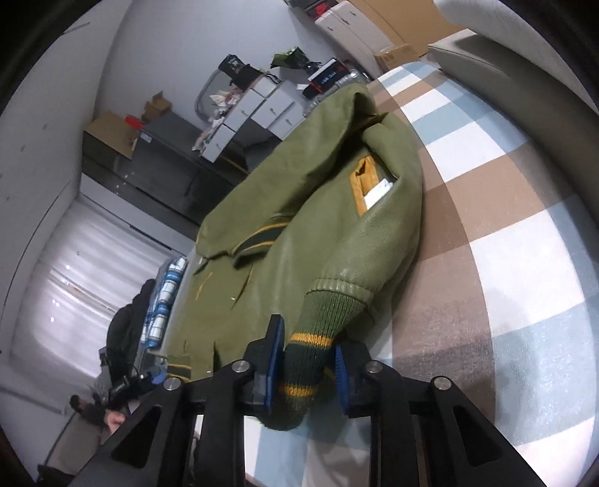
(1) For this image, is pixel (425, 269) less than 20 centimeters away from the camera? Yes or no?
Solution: yes
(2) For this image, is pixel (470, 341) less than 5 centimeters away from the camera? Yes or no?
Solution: no
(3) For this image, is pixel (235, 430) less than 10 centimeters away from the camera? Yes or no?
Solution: yes
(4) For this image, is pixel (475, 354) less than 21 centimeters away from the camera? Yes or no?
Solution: yes
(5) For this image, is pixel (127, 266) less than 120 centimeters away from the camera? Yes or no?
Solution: no
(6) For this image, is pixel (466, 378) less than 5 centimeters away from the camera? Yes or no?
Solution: no
